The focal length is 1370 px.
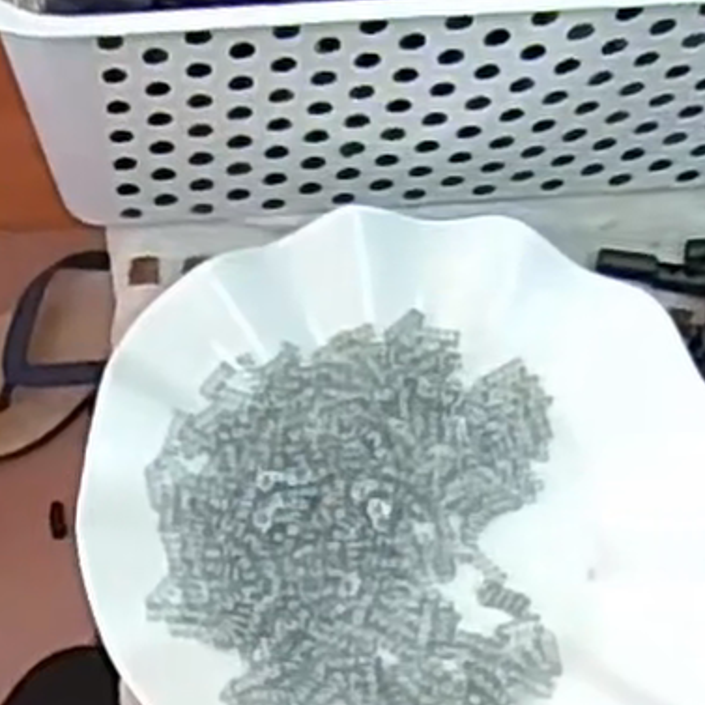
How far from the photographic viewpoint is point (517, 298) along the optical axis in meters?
0.425

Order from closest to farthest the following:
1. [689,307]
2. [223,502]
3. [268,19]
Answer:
[268,19]
[223,502]
[689,307]

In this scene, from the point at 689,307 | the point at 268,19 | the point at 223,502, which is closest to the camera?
the point at 268,19

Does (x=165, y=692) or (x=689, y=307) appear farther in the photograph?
(x=689, y=307)

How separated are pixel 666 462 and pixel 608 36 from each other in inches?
4.83

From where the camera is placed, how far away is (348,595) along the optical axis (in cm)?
38.1

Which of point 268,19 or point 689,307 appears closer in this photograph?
point 268,19

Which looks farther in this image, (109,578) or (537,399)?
(537,399)

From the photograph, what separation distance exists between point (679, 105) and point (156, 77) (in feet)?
0.514

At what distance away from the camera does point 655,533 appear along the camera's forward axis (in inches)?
15.59

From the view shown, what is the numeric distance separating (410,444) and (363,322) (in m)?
0.043

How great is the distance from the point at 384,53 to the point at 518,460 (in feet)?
0.412

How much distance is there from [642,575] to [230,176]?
0.168 meters

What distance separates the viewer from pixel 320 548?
15.19 inches

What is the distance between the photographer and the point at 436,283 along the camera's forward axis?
42.7 centimetres

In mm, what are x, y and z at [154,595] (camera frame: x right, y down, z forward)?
(-54, 66, 370)

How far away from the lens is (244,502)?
0.385 m

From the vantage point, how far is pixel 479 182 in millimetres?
435

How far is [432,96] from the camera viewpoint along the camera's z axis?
15.28 inches

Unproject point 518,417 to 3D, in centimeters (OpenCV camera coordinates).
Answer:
(5.0, 2.0, 41.3)

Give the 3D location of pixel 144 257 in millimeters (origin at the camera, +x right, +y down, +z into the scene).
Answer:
(-66, -30, 436)

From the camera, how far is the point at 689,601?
0.383 m

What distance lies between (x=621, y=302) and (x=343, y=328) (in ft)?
0.276
